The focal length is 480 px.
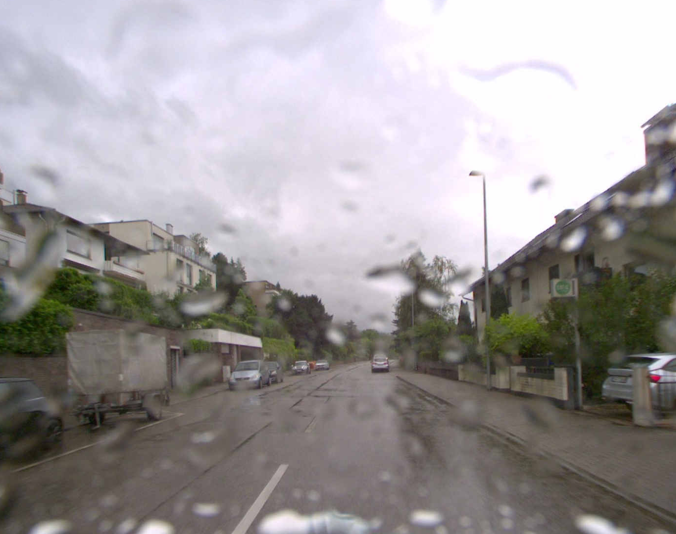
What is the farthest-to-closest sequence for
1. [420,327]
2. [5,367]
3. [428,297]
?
[428,297]
[420,327]
[5,367]

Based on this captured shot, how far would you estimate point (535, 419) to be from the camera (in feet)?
33.5

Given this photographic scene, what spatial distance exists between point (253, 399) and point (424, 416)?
14973mm

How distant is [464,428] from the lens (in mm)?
9649

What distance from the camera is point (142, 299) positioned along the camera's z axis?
37398 millimetres

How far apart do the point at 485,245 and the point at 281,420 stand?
11.9 m

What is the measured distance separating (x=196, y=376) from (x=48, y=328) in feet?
45.2

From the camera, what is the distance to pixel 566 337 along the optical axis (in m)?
13.8

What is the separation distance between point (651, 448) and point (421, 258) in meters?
56.3

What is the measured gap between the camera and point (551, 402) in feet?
42.2

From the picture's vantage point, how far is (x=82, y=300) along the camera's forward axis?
1128 inches

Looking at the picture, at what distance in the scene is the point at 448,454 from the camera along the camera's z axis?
694 cm

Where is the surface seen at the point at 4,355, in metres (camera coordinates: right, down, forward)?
(-8.97, 2.36, 12.55)

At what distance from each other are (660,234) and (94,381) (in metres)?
17.8

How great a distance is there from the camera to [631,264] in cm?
1838

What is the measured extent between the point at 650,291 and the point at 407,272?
49853 millimetres

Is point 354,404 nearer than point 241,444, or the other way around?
point 241,444

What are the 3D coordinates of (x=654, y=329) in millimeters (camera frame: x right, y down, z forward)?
(7797, 1546, 11641)

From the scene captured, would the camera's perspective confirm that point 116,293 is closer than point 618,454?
No

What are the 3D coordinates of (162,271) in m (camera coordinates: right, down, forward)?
(-19.70, 0.69, 54.17)

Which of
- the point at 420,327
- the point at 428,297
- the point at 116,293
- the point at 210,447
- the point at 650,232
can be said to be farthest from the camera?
the point at 428,297

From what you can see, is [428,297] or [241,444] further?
[428,297]

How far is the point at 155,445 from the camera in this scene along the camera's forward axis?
807 cm
